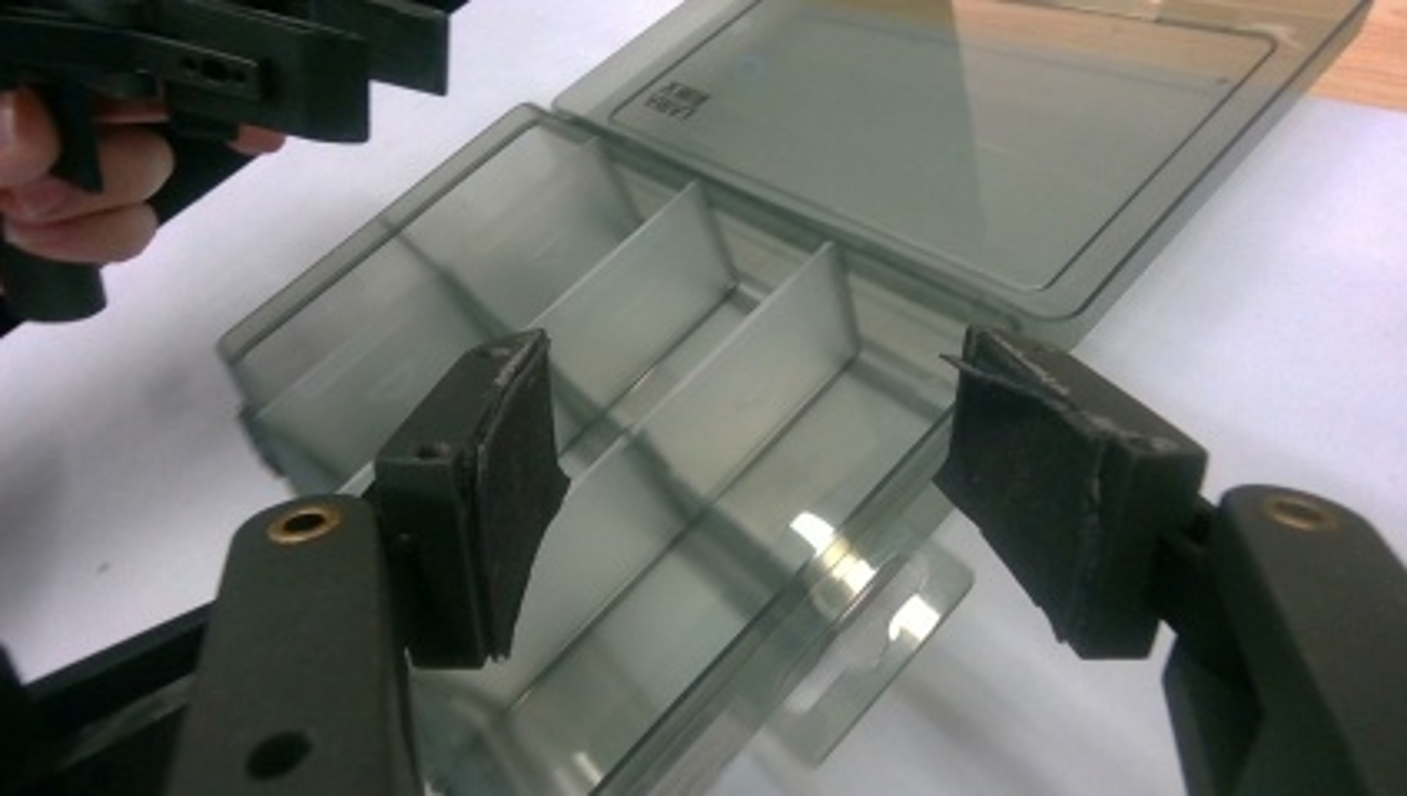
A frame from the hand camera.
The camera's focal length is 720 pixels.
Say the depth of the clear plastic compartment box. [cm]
21.9
